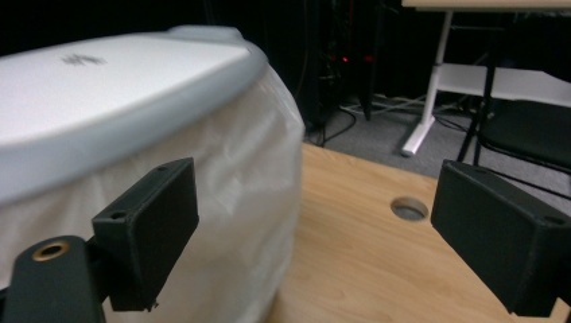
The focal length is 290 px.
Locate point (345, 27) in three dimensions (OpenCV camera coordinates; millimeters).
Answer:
(395, -876, 1911)

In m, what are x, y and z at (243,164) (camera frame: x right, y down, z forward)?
(-0.022, 0.002, 0.156)

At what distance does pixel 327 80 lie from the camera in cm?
187.0

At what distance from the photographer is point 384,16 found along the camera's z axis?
139.1 centimetres

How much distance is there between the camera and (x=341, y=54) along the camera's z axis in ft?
6.592

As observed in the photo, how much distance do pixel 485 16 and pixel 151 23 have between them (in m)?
1.598

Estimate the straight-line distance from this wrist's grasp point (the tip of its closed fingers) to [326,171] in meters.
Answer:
0.383

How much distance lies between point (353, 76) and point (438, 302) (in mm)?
1937

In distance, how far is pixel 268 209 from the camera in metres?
0.176

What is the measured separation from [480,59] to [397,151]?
685mm

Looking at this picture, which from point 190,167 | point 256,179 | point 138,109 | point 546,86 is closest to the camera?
point 190,167

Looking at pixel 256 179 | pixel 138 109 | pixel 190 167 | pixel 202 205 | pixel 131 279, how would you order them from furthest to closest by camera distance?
pixel 256 179 > pixel 202 205 > pixel 138 109 > pixel 190 167 > pixel 131 279

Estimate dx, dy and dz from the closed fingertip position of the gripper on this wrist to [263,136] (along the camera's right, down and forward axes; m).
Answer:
(-0.021, -0.021, 0.055)

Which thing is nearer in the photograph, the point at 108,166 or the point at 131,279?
the point at 131,279

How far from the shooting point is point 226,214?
150 millimetres

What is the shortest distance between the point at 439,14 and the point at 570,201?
1.197 metres

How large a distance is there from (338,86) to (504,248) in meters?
1.987

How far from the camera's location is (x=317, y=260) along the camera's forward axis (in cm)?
34.7

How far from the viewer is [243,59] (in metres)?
0.161

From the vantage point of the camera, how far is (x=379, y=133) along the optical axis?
70.53 inches

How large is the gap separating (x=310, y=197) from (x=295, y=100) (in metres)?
1.320

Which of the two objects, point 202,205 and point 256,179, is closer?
point 202,205

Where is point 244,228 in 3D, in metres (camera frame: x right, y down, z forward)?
(-0.023, 0.038, 0.165)

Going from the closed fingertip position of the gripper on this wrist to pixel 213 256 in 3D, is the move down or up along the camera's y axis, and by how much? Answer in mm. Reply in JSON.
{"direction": "down", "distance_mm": 46}

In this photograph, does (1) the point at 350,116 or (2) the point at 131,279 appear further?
(1) the point at 350,116

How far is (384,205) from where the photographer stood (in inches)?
16.39

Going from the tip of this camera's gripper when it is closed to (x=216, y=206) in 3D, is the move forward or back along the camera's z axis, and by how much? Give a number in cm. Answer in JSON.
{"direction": "forward", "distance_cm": 3.3}
